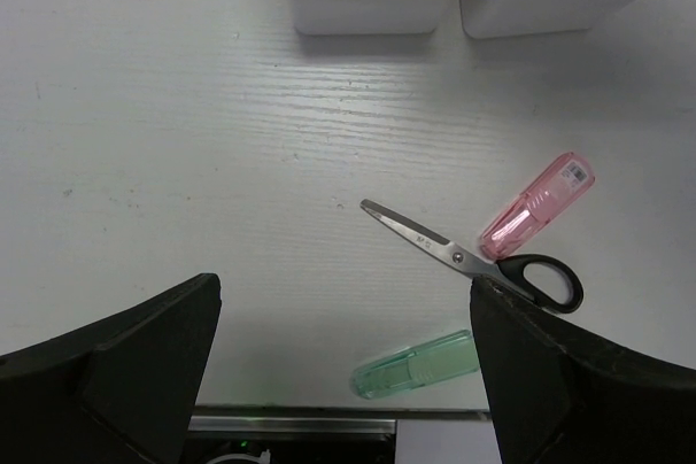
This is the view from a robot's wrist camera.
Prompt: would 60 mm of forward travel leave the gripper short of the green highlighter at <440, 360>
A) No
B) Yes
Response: A

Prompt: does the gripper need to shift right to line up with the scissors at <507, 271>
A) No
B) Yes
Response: B

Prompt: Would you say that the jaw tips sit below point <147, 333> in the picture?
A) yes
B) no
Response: B

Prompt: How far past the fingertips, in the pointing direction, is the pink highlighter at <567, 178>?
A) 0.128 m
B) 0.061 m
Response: A

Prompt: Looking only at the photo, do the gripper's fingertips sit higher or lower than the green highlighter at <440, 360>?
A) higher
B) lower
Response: A

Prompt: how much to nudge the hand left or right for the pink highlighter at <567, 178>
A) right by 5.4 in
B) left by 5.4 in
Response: A

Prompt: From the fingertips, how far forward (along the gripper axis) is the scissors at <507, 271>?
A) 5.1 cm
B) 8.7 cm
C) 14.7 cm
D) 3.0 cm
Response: B

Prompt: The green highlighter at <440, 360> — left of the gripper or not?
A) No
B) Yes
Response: A

